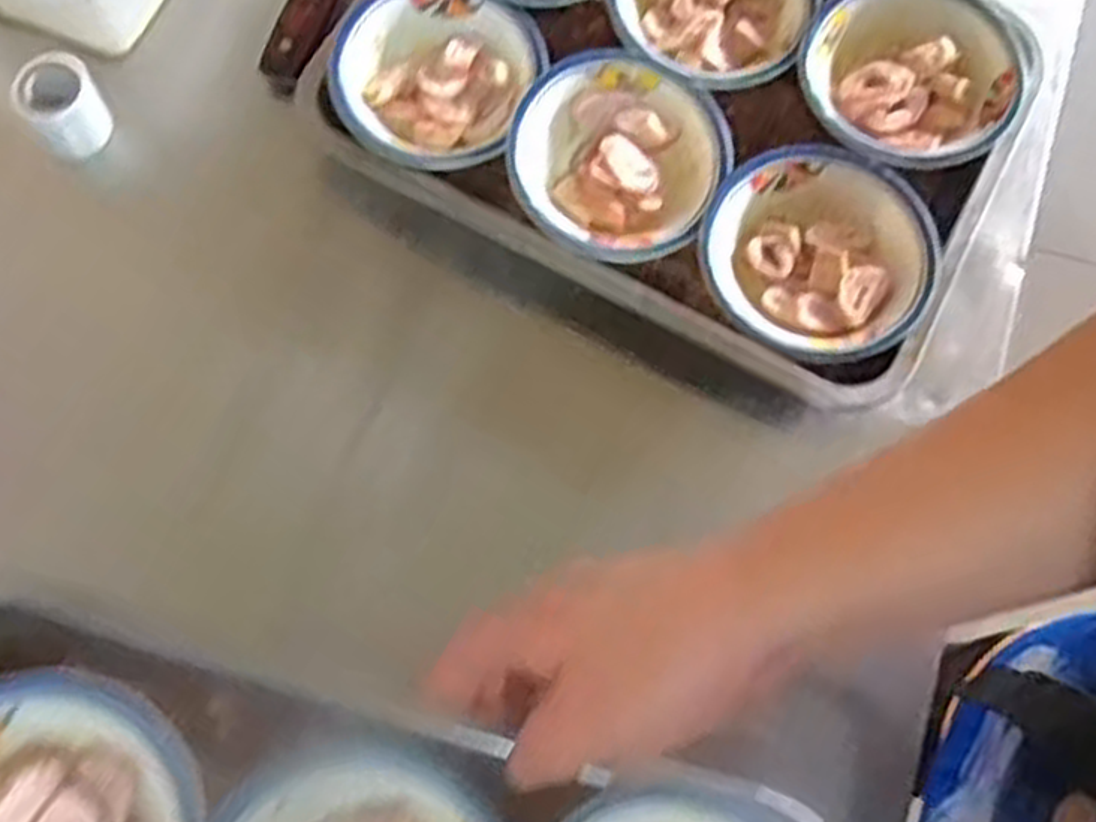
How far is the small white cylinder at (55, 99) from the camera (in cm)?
69.0
